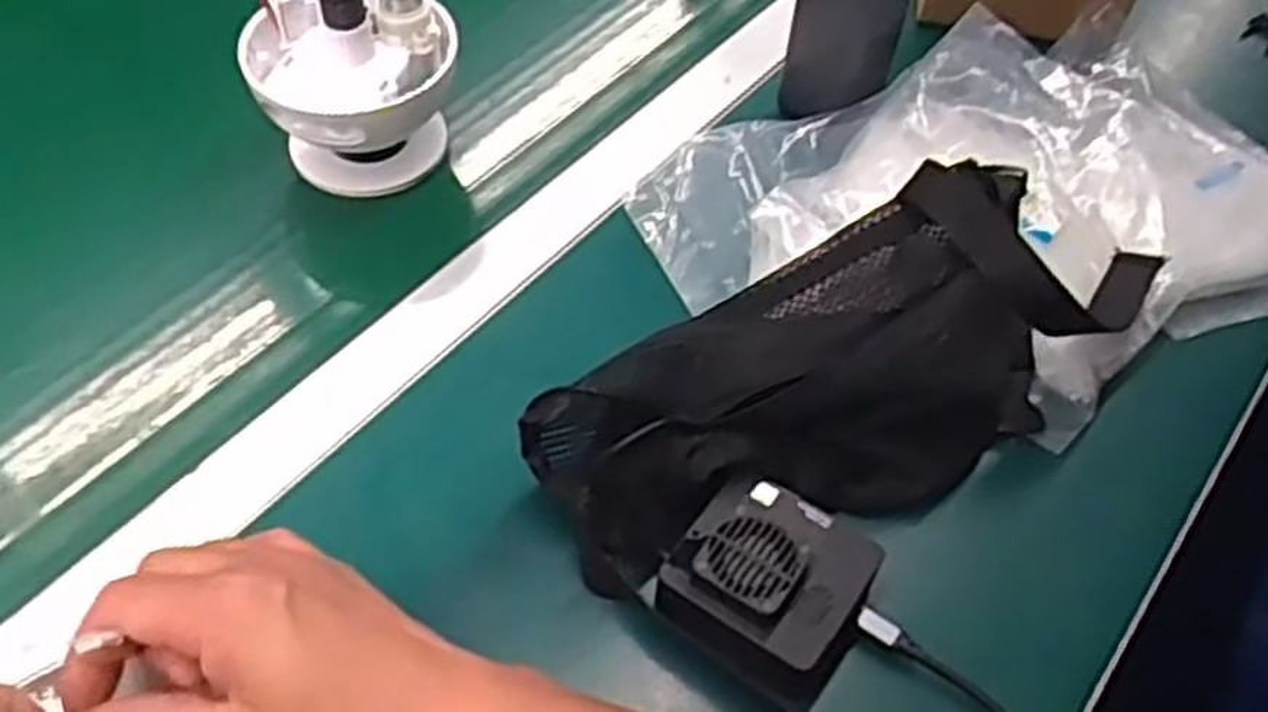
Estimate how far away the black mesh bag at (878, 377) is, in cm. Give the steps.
Edges: (593, 590), (1151, 255)
Real span ≈ 31.0 cm
Span in pixels = sqrt((1151 - 593)^2 + (590 - 255)^2) = 651 px
Focal length ≈ 1120 px
Depth = focal length * real span / span in pixels = 1120 * 31.0 / 651 = 53.3 cm
